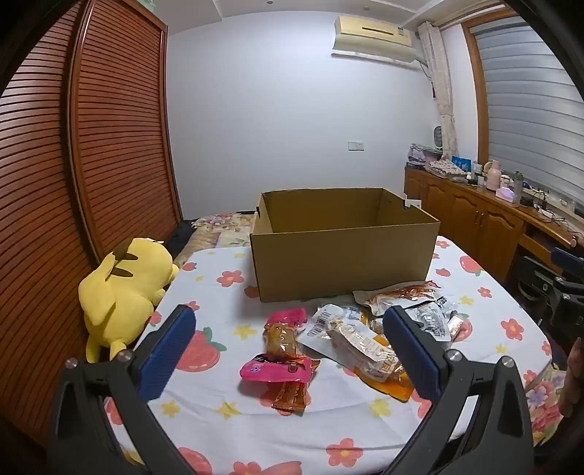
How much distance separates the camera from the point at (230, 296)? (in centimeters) Around 36.6cm
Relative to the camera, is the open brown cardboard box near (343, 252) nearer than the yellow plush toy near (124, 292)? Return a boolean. True
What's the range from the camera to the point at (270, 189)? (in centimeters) Around 216.9cm
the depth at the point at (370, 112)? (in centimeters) Around 186.1cm
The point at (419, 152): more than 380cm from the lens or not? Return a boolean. False
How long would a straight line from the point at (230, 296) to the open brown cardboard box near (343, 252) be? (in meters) Around 0.201m
